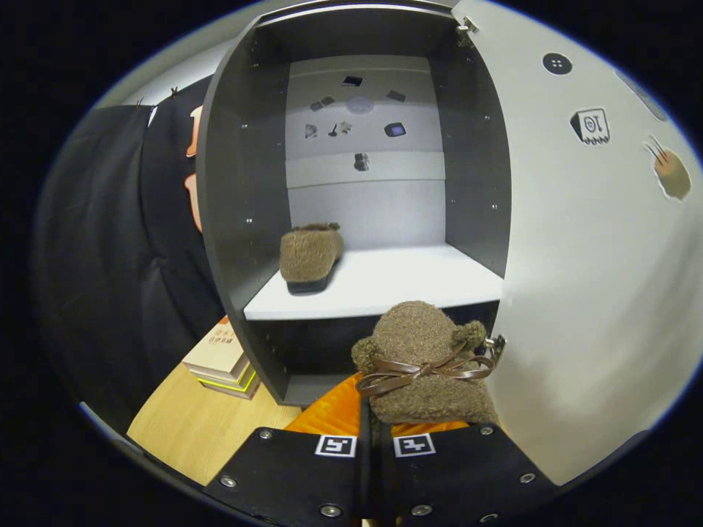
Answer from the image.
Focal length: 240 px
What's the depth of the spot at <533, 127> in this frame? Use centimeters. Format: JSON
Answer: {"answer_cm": 13}
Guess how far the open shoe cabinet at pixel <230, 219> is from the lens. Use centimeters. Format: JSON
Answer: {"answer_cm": 25}
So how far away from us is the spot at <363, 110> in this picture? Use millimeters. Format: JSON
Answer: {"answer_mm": 408}
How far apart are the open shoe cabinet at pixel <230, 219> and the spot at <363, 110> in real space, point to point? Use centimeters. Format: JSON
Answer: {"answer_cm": 38}
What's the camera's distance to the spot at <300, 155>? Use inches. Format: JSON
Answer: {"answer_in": 18}
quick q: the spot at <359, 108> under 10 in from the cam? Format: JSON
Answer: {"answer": false}
